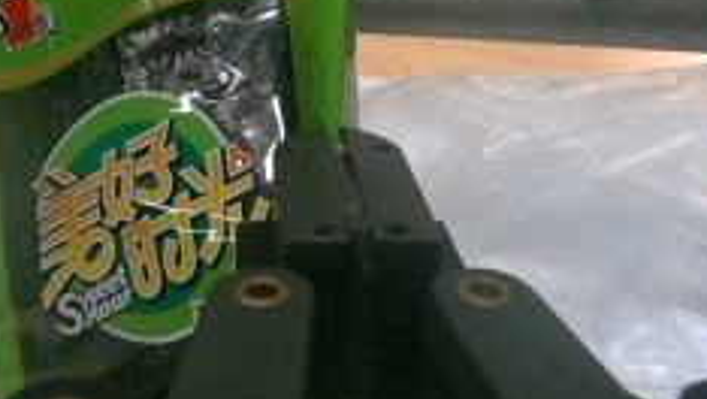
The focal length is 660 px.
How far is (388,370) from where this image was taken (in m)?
0.084

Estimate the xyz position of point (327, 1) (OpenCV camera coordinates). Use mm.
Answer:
(-5, -36, 116)

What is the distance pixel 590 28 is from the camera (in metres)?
1.318

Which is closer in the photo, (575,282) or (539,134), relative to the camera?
(539,134)

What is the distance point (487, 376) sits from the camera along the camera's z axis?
2.43 inches

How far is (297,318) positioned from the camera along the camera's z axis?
0.222 feet

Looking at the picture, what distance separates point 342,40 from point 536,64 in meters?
0.303

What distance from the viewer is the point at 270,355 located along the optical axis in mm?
63

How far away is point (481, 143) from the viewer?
0.257 meters

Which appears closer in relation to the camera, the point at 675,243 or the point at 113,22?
the point at 113,22

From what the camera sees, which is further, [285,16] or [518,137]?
[518,137]

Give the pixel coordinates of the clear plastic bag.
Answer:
[666,210]

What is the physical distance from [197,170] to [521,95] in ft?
0.508

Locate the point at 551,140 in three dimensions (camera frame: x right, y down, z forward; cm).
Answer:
(7.1, -2.2, 24.6)

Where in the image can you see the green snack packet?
[137, 191]

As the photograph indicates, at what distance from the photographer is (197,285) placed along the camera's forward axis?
12.2 centimetres

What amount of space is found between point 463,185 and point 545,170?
32 millimetres

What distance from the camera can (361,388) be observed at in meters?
0.084

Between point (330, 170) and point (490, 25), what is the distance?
1366 millimetres
